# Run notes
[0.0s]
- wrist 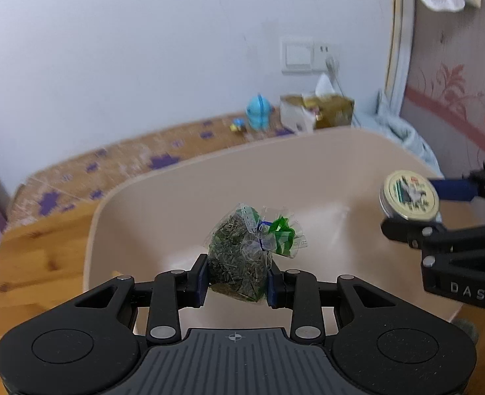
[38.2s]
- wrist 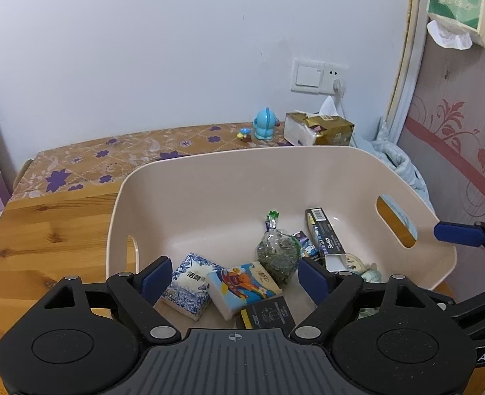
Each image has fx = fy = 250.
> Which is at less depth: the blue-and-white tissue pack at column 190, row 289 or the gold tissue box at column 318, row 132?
blue-and-white tissue pack
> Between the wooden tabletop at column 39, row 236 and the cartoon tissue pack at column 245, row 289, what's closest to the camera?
cartoon tissue pack
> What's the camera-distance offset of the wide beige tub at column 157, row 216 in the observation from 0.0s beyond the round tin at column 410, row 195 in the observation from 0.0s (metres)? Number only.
0.076
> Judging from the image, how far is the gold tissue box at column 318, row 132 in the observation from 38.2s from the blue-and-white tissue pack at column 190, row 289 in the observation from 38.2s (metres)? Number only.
0.384
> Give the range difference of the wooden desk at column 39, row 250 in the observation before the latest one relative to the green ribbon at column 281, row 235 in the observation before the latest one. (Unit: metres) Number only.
0.159
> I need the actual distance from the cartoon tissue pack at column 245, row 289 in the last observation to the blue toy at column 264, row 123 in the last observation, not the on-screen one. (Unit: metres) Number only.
0.384
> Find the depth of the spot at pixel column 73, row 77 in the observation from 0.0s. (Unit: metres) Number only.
0.377
